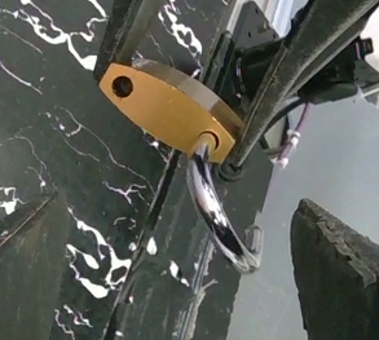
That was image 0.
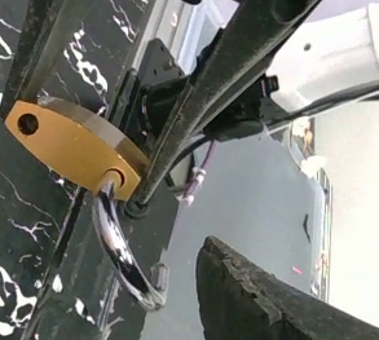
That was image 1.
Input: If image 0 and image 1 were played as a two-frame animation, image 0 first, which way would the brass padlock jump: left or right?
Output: left
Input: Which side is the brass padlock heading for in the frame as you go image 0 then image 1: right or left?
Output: left
